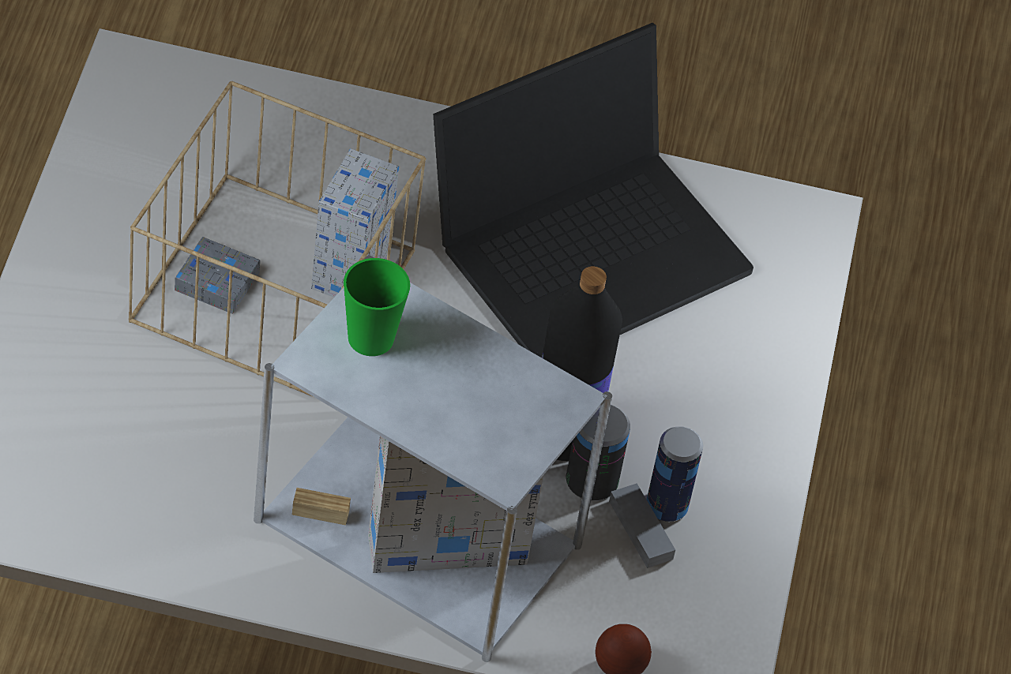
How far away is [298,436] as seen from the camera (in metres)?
4.213

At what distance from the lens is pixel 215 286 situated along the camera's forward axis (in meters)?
4.314

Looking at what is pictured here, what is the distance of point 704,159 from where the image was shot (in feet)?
18.995

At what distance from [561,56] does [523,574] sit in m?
1.959

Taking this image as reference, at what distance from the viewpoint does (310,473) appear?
4171 millimetres

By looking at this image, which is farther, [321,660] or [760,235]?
[321,660]

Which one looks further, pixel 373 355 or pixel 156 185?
pixel 156 185

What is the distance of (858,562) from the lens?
529.4cm

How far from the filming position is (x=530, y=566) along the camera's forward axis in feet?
13.510

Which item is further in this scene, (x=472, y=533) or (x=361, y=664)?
(x=361, y=664)

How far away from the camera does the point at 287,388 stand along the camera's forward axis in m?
4.258

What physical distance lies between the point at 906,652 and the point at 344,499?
138.0cm

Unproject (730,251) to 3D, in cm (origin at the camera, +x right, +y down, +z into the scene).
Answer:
(29.5, -11.3, 445.7)

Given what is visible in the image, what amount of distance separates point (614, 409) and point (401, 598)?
349mm

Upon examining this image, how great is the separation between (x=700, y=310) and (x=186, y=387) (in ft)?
2.229

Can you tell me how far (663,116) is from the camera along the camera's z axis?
5842 millimetres

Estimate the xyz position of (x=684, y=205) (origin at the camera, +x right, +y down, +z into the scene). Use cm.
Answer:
(23.7, -17.5, 449.8)
